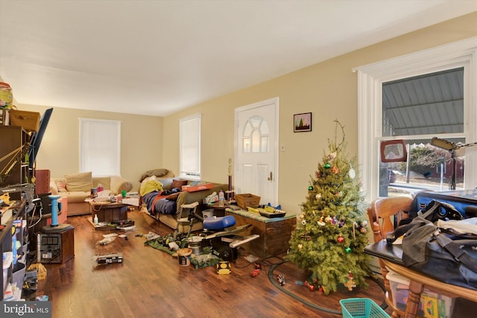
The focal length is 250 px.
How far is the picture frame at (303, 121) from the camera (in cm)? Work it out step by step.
Endpoints: (302, 113), (302, 132)
Real size ≈ 26.6 cm
Size in pixels = 132 - 113 = 19 px
Depth = focal length * real size / size in pixels = 250 * 26.6 / 19 = 350.0 cm
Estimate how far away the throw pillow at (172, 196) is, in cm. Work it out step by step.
Endpoints: (165, 198), (179, 195)
Real size ≈ 24.9 cm
Size in pixels = sqrt((179 - 165)^2 + (198 - 195)^2) = 14 px
Depth = focal length * real size / size in pixels = 250 * 24.9 / 14 = 444.6 cm
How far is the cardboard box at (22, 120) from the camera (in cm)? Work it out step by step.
Endpoints: (9, 118), (39, 122)
Real size ≈ 30.0 cm
Size in pixels = sqrt((39 - 9)^2 + (122 - 118)^2) = 30 px
Depth = focal length * real size / size in pixels = 250 * 30.0 / 30 = 250.0 cm
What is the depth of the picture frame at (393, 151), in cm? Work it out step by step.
Endpoints: (380, 151), (407, 151)
Real size ≈ 28.5 cm
Size in pixels = 407 - 380 = 27 px
Depth = focal length * real size / size in pixels = 250 * 28.5 / 27 = 263.9 cm
